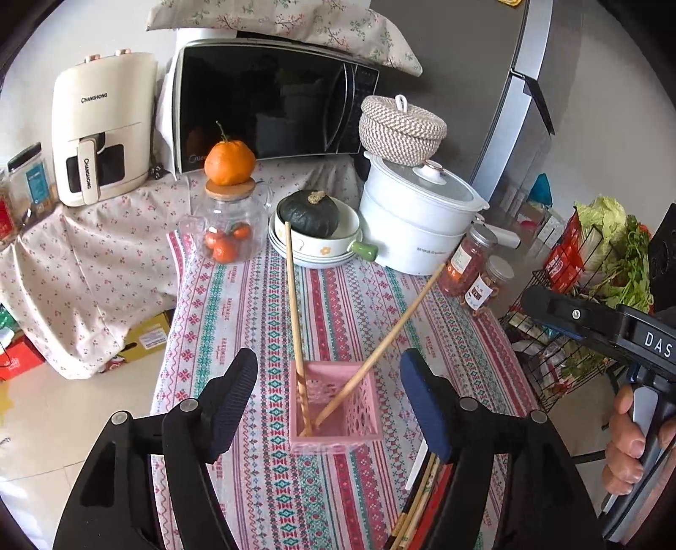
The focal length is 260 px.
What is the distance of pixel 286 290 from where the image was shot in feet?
1.361

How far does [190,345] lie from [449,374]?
38.5 centimetres

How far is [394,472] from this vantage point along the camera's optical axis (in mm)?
245

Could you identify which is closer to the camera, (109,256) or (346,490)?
(346,490)

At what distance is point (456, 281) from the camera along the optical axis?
463 millimetres

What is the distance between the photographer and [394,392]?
1.072ft

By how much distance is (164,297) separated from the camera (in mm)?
557

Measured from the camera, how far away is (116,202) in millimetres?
363

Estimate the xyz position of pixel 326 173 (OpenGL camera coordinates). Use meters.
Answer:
(-0.011, 0.310, -0.672)

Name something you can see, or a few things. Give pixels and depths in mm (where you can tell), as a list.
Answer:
- white utensil (416, 460): 253 mm
- white pot (416, 232): 420 mm
- pink lattice basket (336, 423): 279 mm
- wire vegetable rack (591, 262)
- glass jar (229, 229)
- bowl (334, 249): 423 mm

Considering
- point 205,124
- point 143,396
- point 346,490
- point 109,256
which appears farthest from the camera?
point 143,396

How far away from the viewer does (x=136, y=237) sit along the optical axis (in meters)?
0.429

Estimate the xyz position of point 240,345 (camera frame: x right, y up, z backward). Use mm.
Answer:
(-120, -80, -324)

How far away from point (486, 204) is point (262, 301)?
0.456 meters

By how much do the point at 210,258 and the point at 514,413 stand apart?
0.594 m

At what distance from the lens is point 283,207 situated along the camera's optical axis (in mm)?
421

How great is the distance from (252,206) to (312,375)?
0.310 m

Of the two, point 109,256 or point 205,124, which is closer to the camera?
point 205,124
